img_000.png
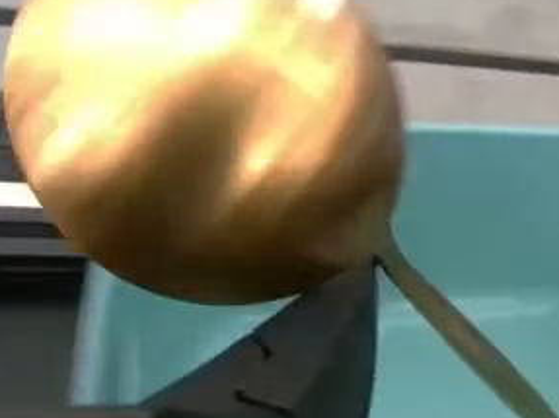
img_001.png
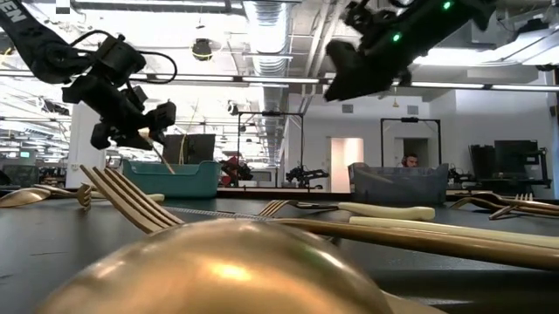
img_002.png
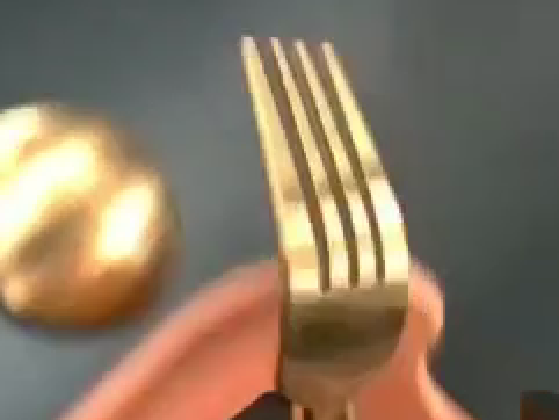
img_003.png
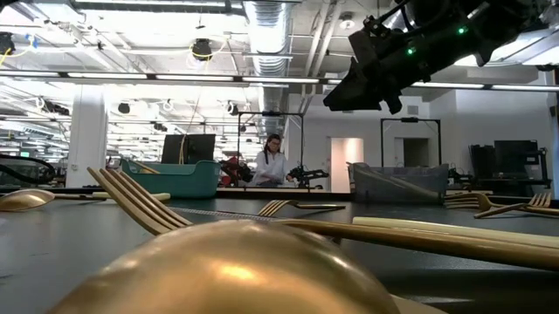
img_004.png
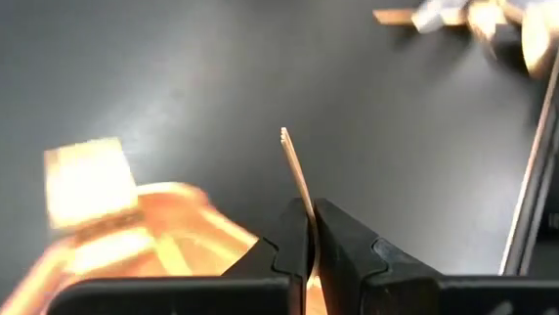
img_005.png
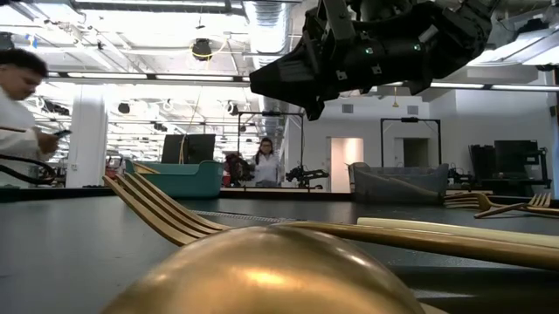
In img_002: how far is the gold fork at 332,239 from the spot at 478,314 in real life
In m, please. 0.13m
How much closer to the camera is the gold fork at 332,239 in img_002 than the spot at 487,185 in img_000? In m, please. 0.10m
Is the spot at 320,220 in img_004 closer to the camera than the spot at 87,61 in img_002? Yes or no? yes
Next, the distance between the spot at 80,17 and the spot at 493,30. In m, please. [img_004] 0.34m
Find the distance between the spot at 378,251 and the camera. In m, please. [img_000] 0.10m
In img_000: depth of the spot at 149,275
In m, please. 0.09m
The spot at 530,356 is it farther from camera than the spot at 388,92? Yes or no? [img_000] yes
